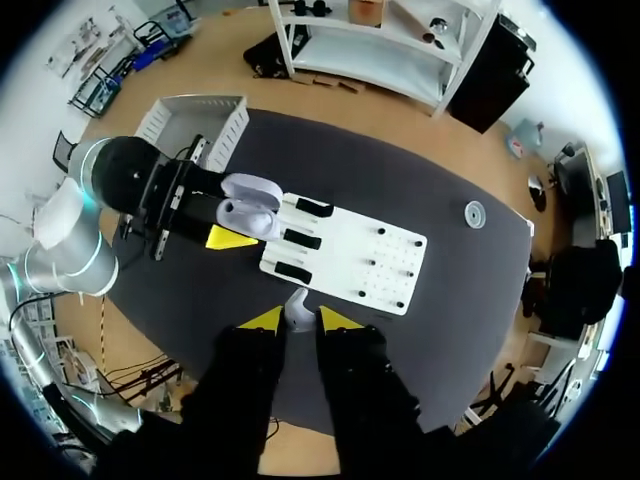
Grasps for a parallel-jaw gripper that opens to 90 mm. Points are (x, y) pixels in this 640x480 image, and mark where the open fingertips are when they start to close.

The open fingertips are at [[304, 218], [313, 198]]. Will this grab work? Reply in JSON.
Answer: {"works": true}

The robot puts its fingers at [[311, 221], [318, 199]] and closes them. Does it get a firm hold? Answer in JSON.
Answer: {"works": true}

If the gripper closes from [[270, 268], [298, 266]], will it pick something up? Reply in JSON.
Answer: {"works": false, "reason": "finger_hits_object"}

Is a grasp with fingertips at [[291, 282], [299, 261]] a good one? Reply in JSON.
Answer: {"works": true}

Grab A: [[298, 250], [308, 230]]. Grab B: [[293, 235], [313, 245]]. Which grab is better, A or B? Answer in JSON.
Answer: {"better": "A", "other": "too_narrow"}

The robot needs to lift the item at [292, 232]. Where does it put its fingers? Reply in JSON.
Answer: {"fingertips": [[299, 251], [307, 230]]}

